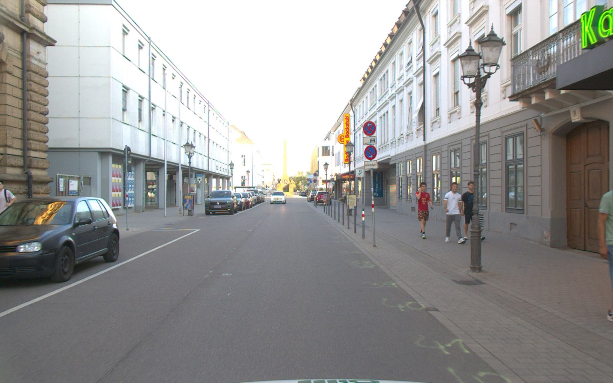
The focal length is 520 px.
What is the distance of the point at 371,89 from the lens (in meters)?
46.8

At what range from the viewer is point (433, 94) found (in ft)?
87.0

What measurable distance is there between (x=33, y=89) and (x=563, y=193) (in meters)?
19.1

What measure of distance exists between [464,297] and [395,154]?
28.6 meters

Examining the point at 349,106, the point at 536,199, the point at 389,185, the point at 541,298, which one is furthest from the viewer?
the point at 349,106

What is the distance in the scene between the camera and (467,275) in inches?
390

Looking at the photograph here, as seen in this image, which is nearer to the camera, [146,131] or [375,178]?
[146,131]

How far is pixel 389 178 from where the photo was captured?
48544 millimetres

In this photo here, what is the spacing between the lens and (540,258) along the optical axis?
11954mm

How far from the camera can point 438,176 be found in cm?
2578

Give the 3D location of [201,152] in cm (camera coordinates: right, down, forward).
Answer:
(-1222, -380, 5731)

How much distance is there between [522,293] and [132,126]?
28433 mm

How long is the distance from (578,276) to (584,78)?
3.35 meters

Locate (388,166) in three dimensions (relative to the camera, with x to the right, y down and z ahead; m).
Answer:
(6.42, -1.79, 43.20)

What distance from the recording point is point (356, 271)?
9892 mm

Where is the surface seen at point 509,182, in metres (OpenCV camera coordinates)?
(6.67, -0.18, 17.34)

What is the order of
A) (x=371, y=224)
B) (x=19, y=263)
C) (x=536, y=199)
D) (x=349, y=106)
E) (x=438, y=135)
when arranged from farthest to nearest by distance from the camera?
(x=349, y=106) → (x=438, y=135) → (x=371, y=224) → (x=536, y=199) → (x=19, y=263)

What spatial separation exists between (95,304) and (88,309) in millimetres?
346

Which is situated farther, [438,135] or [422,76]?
[422,76]

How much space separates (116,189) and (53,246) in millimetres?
23790

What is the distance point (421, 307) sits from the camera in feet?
22.7

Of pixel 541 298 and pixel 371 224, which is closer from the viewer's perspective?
pixel 541 298

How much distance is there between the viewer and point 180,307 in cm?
682
